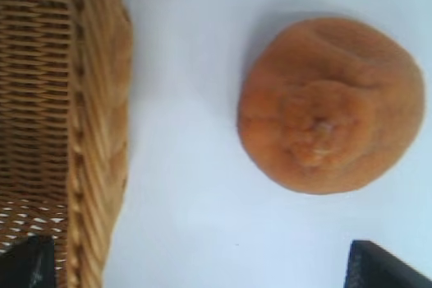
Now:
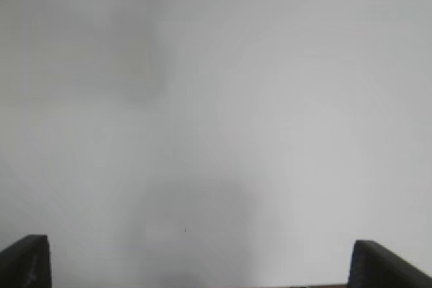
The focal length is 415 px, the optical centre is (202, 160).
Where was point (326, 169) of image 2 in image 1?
out of view
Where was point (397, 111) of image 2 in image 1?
out of view
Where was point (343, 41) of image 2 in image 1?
out of view
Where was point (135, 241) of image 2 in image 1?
out of view
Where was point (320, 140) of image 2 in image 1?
out of view
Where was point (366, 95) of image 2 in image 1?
out of view
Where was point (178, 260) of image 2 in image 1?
out of view
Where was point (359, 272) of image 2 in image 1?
on the gripper
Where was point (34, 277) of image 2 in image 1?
on the gripper
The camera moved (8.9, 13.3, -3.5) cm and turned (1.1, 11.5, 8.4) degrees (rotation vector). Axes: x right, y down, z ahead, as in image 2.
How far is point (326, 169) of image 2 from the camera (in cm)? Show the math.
Same point in image 1: out of view, so can't triangulate
Depth by eye ≈ 34.8 cm
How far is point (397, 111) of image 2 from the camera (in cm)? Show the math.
Same point in image 1: out of view, so can't triangulate
Depth by eye ≈ 33.4 cm
